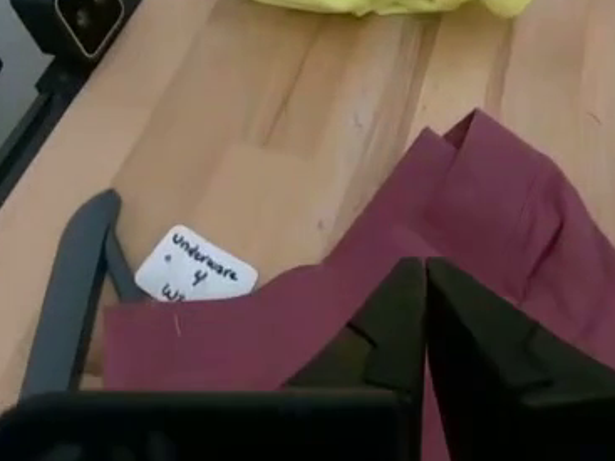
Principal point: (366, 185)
> Using a camera-centered coordinate system with x right, y up, z forward, where is the handwritten white tag, in meters?
(-0.080, -0.039, 0.259)
